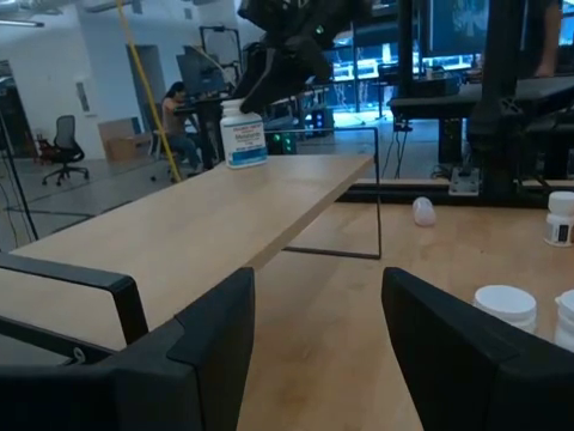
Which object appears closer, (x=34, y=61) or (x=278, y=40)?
(x=278, y=40)

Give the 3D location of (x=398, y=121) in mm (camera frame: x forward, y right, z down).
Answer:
(1294, 372, -313)

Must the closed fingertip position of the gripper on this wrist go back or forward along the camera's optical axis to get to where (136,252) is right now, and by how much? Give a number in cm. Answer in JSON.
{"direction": "forward", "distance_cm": 15.0}

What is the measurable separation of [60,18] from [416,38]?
5.214 metres

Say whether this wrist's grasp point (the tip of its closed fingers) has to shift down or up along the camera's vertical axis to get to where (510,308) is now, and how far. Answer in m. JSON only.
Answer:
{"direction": "down", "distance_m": 0.043}

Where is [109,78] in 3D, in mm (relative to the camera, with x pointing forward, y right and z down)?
(5208, -2404, -1853)

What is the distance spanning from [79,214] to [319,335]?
3.695 meters

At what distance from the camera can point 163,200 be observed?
0.384m

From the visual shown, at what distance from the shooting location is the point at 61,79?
4.999m

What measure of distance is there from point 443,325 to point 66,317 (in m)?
0.180

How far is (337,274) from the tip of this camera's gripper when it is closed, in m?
0.404

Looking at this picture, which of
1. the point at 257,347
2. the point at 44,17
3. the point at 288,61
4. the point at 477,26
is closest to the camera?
the point at 257,347

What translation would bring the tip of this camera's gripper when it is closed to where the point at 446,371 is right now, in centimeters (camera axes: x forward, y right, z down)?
(-3.8, 2.0, 0.9)

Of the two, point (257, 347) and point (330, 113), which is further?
point (330, 113)

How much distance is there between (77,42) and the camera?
493.2cm

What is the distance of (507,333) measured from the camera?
6.7cm

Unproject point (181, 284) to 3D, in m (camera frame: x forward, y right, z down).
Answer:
(0.208, -0.057, 0.037)

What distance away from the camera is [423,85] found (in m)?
1.289

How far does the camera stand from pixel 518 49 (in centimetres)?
61.5

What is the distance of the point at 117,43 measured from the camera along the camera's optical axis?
17.021 feet

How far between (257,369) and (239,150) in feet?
0.860

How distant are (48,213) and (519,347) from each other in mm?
4187

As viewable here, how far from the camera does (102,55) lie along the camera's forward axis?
510.4 cm

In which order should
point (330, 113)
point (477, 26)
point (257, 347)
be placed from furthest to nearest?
point (330, 113) > point (477, 26) > point (257, 347)

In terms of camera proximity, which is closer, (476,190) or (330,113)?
(476,190)

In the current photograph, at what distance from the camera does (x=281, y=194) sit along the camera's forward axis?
0.358 m

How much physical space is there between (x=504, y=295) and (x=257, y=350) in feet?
0.730
